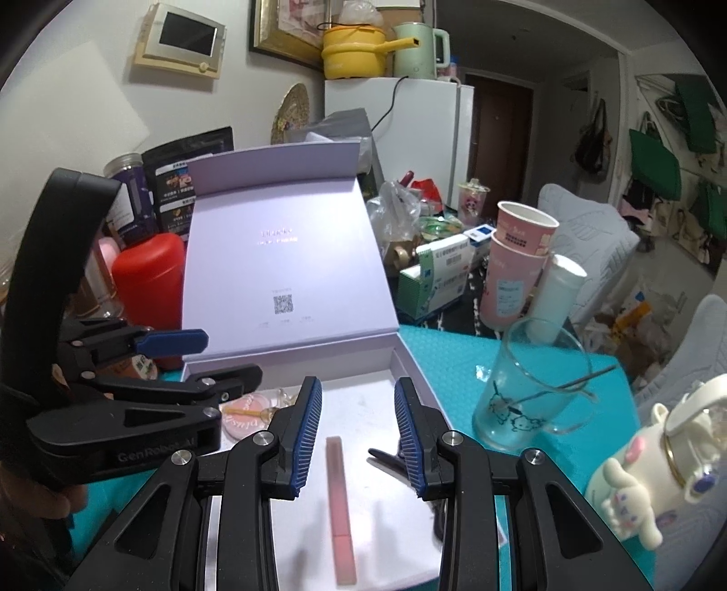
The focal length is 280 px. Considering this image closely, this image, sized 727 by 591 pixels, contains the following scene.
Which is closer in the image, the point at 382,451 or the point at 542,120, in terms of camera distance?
the point at 382,451

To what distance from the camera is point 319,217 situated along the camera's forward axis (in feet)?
1.046

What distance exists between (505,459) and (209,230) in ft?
1.135

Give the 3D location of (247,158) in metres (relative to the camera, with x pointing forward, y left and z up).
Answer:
(0.290, 0.136, 0.188)

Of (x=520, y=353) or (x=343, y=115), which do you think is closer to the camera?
(x=520, y=353)

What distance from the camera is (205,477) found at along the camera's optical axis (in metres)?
0.062

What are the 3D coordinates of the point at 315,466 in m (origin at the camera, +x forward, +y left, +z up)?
(0.217, 0.037, -0.137)

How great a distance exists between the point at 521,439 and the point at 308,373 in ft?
0.731

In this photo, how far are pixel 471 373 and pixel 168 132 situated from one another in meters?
0.661

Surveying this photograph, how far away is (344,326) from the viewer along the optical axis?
0.901 ft

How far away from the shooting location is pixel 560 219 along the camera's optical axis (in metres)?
0.573

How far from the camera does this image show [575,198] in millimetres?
539

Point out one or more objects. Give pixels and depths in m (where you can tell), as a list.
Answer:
- cartoon-printed glass (527, 387)
- pink lip gloss tube (340, 505): 0.180 m
- teal mat (449, 355): 0.326 m

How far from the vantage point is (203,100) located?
415mm

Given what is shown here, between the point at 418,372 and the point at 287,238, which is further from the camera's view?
the point at 287,238

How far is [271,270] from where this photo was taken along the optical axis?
0.934ft

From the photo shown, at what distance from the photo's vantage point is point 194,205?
0.997ft

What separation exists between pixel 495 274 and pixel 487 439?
0.706ft
